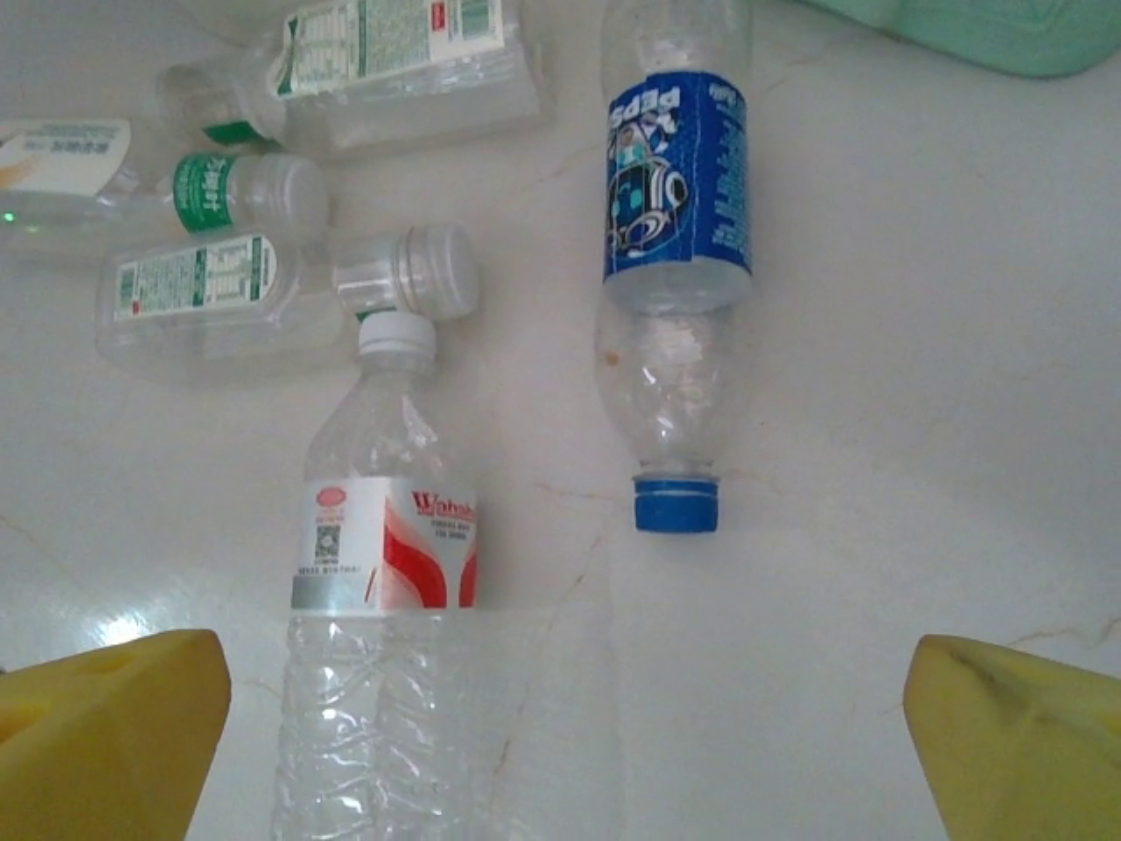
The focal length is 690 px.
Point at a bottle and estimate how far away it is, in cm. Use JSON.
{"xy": [375, 757], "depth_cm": 23.6}
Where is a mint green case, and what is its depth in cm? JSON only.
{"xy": [1013, 35], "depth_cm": 27.2}
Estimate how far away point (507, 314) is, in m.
0.317
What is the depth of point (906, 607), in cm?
25.5
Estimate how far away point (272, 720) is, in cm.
29.7
